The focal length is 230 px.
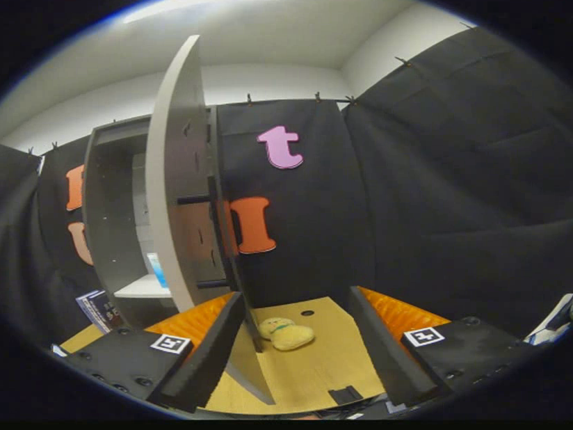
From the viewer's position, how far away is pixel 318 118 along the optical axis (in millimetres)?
1031

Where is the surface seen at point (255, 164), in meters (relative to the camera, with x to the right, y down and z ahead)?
(-0.136, -0.253, 0.971)

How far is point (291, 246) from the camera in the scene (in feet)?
3.236

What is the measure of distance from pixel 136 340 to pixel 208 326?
4.1 cm

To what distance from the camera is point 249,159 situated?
966mm

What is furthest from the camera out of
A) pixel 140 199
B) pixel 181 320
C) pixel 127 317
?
pixel 140 199

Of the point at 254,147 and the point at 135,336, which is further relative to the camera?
the point at 254,147

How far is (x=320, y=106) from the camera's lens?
40.85 inches

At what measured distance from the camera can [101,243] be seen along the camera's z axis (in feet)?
1.789

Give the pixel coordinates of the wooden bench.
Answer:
(322, 374)

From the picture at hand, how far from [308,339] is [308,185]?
2.355 feet

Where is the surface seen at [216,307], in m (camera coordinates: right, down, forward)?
(-0.043, 0.064, 0.123)

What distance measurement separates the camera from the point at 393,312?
101 mm

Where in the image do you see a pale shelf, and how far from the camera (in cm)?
(142, 289), 60.2 cm

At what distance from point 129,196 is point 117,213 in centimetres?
12.6

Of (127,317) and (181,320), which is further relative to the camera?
(127,317)

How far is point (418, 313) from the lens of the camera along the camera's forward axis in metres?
0.093

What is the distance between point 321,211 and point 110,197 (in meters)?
0.872

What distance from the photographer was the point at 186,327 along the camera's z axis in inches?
3.69
